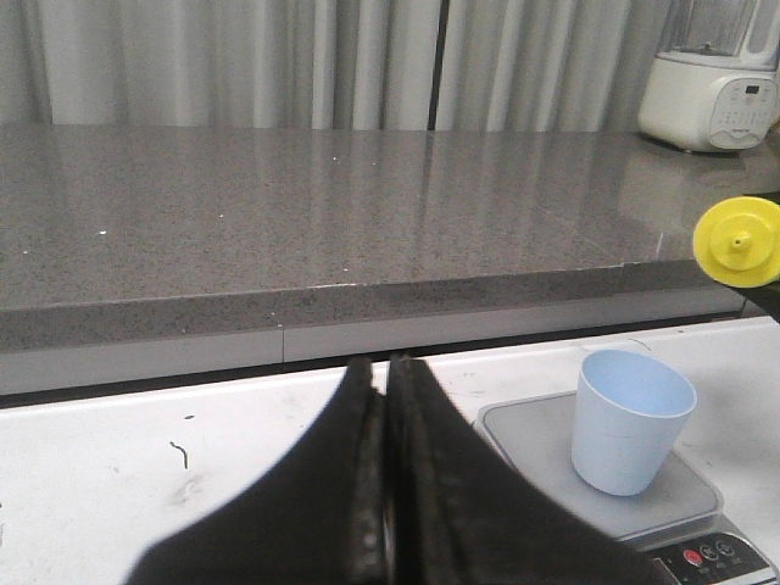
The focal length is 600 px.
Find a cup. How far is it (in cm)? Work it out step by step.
Location: (616, 451)
Opposite edges: (585, 479), (652, 359)
Size in pixels = √((652 − 585)² + (479 − 359)²) = 137 px
Actual size ≈ 10.0 cm
Distance = focal length × actual size / size in pixels = 600 × 10.0 / 137 = 43.8 cm
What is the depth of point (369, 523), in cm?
6.8
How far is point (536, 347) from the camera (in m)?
0.672
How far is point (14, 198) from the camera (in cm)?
70.4
